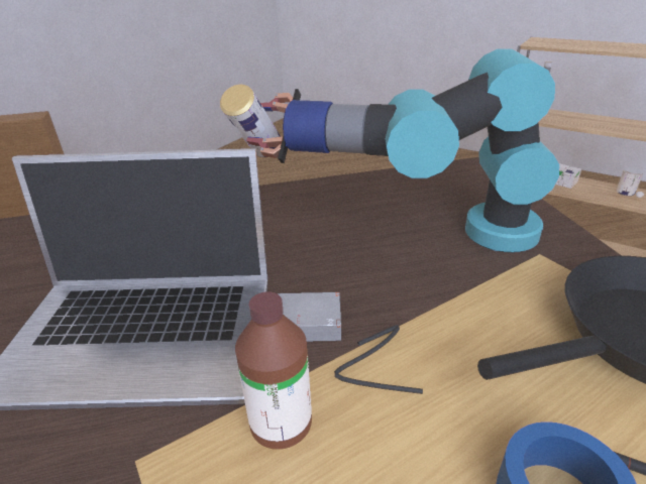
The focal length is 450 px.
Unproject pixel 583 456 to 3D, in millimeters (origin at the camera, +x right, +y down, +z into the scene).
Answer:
(243, 199, 421)

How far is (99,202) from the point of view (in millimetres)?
643

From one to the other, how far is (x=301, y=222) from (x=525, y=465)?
548 millimetres

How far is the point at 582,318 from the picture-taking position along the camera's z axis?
618 mm

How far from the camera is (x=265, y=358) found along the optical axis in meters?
0.408

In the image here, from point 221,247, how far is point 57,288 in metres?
0.265

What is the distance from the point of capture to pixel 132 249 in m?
0.675

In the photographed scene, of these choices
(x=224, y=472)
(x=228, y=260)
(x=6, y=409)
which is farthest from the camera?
(x=228, y=260)

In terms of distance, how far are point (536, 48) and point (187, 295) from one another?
1.800 m

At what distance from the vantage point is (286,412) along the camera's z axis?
17.47 inches

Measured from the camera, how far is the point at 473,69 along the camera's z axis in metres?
0.699

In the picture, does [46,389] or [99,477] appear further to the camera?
[46,389]

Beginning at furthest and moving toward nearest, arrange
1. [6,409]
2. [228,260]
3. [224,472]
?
[228,260], [6,409], [224,472]

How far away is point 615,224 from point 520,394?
2333mm

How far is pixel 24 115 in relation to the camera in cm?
173.5

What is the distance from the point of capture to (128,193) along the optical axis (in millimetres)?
638

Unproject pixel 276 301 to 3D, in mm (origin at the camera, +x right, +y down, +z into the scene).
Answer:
(-42, 54, 409)

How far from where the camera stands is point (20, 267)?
2.513ft

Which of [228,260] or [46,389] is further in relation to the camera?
[228,260]

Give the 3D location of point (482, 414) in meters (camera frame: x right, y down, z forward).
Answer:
(0.177, 0.191, 0.501)

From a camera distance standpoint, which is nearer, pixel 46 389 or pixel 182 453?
pixel 182 453

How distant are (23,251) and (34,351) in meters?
0.301

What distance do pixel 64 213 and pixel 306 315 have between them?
14.91 inches
